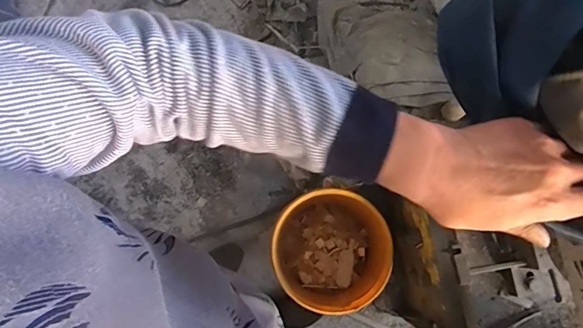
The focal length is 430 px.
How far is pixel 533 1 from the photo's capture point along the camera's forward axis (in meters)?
0.338

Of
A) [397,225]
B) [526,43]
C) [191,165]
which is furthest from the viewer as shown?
[191,165]

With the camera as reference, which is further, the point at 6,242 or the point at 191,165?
the point at 191,165

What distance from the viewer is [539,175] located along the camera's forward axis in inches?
12.06

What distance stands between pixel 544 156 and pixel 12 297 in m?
0.330

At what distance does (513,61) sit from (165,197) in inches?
47.87

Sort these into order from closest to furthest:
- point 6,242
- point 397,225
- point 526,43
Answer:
point 6,242 → point 526,43 → point 397,225

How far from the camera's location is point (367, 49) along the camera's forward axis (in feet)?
4.171

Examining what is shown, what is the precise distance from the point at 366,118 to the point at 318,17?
113.3 cm

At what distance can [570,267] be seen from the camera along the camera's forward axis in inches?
15.77

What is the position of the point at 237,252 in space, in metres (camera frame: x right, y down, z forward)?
(-0.166, 0.270, 1.344)

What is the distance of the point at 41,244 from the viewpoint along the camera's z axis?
0.731 ft

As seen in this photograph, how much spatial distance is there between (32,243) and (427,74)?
1117 mm

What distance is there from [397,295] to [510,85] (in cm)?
109.7

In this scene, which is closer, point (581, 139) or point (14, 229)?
point (14, 229)

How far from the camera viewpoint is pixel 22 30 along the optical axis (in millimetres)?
283

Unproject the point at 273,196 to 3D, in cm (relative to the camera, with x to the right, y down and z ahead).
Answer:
(-5.5, 10.0, 137.4)

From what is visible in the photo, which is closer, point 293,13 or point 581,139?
point 581,139

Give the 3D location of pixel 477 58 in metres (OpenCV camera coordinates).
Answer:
(0.158, -0.090, 0.363)

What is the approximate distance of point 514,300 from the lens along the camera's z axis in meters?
0.667

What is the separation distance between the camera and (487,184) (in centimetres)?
31.6

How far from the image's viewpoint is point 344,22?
4.333 feet

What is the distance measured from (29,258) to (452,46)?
34.8 centimetres
